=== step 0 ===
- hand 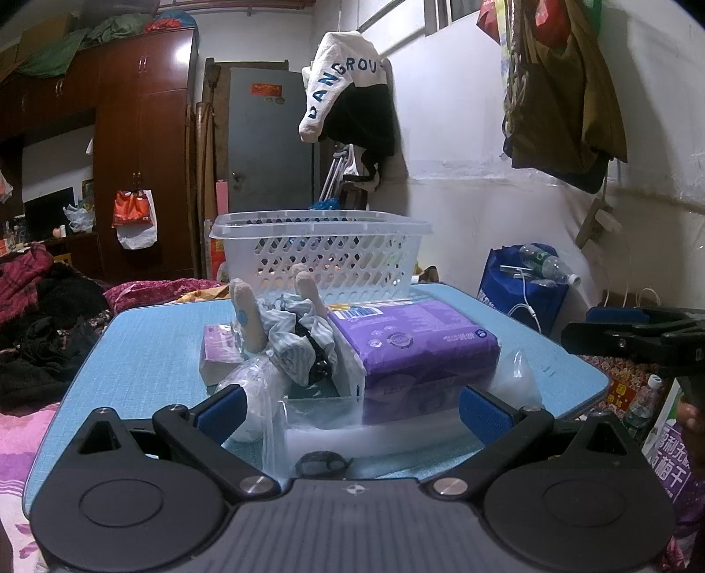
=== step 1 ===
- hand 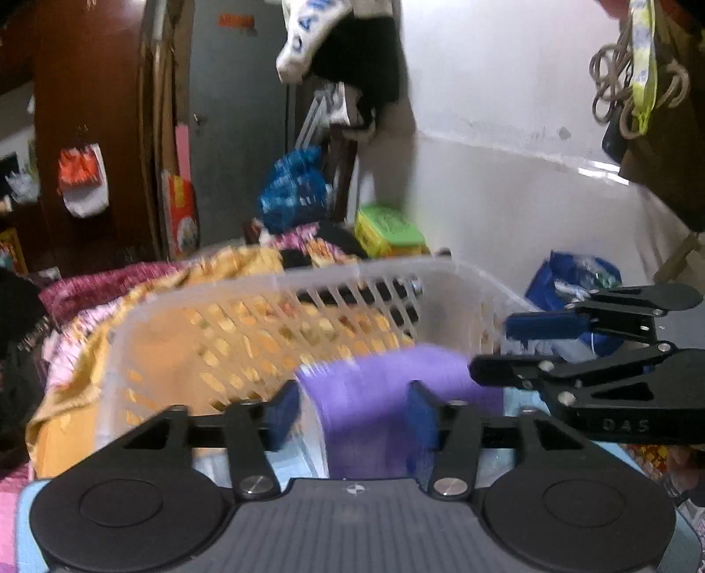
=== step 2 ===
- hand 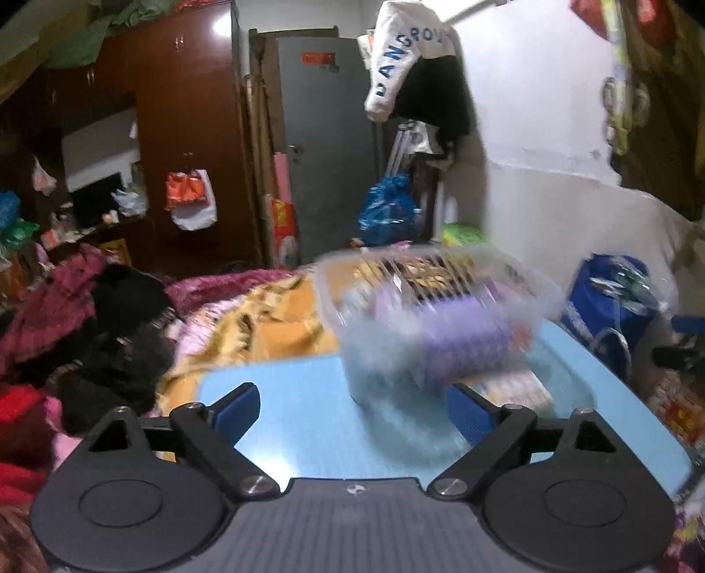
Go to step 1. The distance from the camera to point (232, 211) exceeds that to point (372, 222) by 122.3cm.
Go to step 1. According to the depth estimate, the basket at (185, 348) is 20.4cm from the camera.
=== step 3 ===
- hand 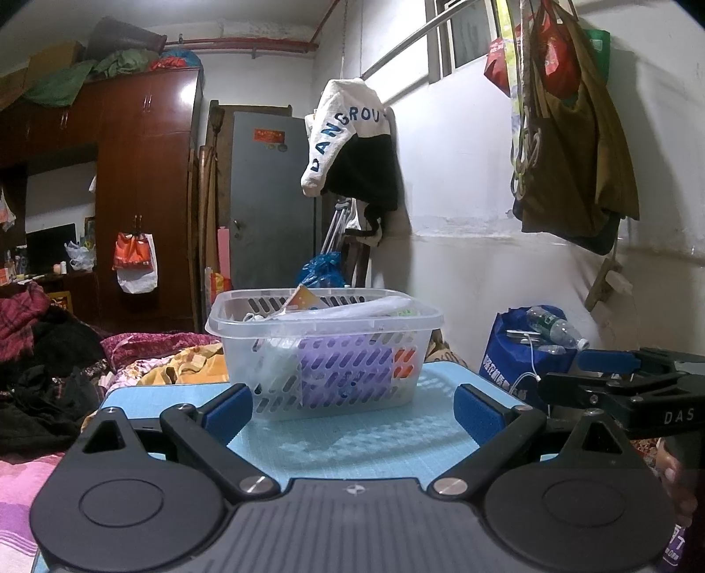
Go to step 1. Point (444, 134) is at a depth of 90.8cm.
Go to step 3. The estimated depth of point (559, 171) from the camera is 49.8cm.
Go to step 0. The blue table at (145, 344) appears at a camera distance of 34.1cm.
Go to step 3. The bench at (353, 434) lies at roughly 36.0cm from the camera.
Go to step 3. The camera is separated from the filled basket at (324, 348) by 36.3cm.
